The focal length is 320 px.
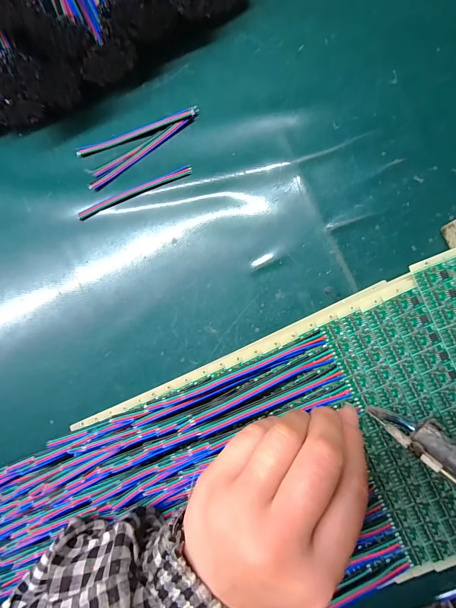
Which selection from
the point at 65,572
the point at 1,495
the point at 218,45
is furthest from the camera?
the point at 218,45

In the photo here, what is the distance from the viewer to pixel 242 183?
24.8cm

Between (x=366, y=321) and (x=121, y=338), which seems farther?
(x=121, y=338)

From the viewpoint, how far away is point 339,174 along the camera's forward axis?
243 mm

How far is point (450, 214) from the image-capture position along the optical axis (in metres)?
0.237

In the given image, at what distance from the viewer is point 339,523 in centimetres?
14.1

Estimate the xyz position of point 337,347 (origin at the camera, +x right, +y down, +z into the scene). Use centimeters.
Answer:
(6.9, 2.8, 20.0)

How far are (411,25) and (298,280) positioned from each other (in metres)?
0.218

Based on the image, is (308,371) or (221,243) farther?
(221,243)

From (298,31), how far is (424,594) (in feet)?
1.417

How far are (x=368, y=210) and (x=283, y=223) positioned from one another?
0.064 metres

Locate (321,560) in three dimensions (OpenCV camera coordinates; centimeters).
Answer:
(3.9, 10.8, 13.3)

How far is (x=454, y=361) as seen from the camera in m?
0.185

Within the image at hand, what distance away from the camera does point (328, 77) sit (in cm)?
24.8

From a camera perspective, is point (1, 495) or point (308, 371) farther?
point (1, 495)

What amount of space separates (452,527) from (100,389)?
0.248 m

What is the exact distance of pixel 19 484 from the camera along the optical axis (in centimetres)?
23.0

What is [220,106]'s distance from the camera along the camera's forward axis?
0.252 meters

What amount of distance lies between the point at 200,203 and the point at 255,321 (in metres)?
0.103

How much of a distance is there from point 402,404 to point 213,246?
0.548 feet

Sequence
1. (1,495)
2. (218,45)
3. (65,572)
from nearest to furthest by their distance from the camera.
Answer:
(65,572) < (1,495) < (218,45)

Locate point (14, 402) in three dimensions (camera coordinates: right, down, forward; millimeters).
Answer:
(-169, 78, 251)

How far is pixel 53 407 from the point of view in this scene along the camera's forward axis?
0.247m
